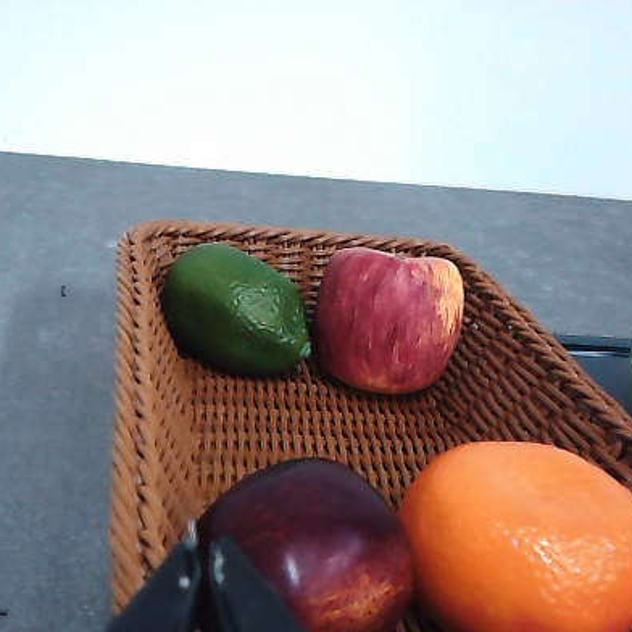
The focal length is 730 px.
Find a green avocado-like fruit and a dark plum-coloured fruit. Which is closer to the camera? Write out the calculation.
Green avocado-like fruit: pixel (237, 308), depth ≈ 34.7 cm
Dark plum-coloured fruit: pixel (307, 550), depth ≈ 20.0 cm
Compare the depths: 20.0 < 34.7
Closer: dark plum-coloured fruit
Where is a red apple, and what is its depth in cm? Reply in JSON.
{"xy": [387, 320], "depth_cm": 33.6}
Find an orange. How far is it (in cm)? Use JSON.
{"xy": [529, 547], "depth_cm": 21.2}
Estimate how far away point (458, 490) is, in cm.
23.2
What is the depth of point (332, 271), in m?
0.36
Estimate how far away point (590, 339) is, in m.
0.47
